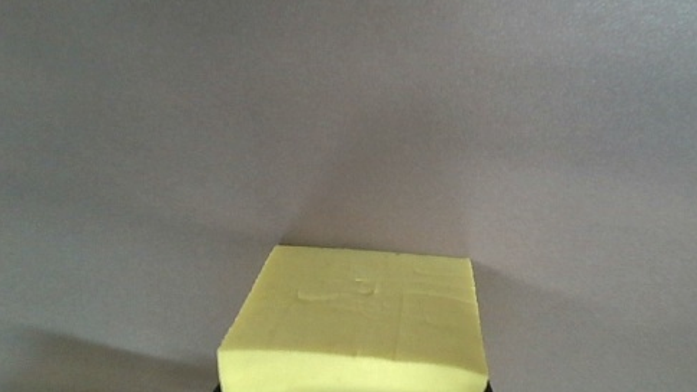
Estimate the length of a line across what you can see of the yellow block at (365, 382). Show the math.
True size ≈ 6.1 cm
Edges: (221, 382), (486, 382)
Apparent size = 486 - 221 = 265 px
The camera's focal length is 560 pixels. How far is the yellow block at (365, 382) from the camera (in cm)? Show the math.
Distance from the camera = focal length × true size / apparent size = 560 × 6.1 / 265 = 12.9 cm
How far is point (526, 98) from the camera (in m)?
0.16
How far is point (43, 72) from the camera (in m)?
0.16
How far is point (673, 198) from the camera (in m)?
0.16
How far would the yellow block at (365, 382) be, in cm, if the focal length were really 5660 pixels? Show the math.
Distance from the camera = focal length × true size / apparent size = 5660 × 6.1 / 265 = 130.3 cm
